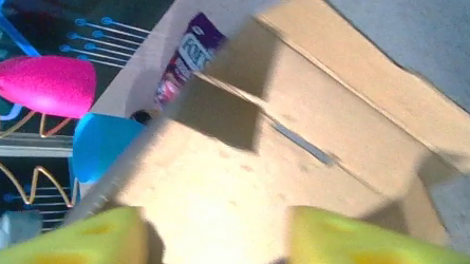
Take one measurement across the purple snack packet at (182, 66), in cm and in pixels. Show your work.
Physical size: about 15.0 cm
Edges: (156, 105), (211, 25)
Size in pixels = sqrt((211 - 156)^2 + (105 - 25)^2) = 97 px
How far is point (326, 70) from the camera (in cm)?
18.5
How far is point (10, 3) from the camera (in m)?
0.622
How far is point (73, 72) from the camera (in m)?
0.549
